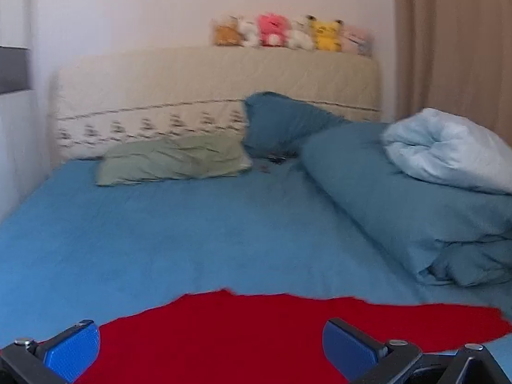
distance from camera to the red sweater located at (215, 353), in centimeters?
55.2

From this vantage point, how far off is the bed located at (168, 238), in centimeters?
95.5

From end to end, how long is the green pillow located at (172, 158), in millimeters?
630

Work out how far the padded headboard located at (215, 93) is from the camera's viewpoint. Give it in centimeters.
160.0

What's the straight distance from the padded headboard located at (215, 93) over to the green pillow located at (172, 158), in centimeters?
46.1

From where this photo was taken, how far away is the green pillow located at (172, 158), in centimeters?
142.0

